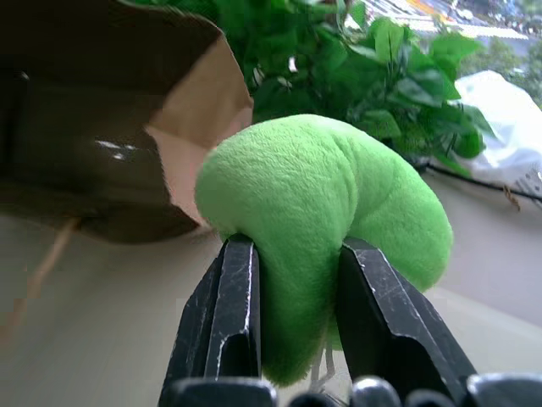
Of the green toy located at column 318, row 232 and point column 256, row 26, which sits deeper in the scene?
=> point column 256, row 26
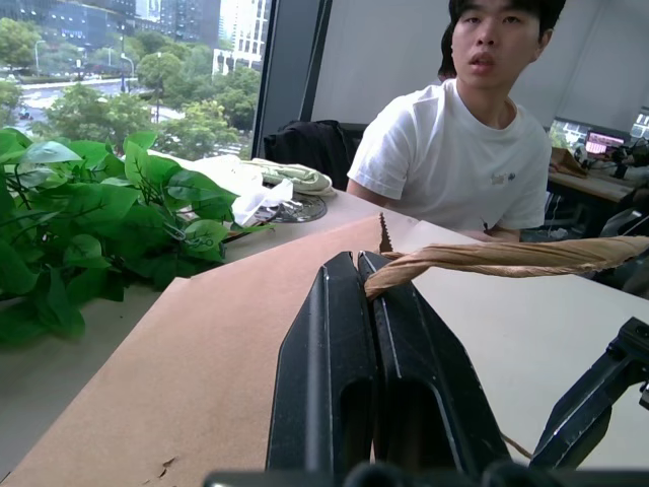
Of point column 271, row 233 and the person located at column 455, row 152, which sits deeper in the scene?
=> the person located at column 455, row 152
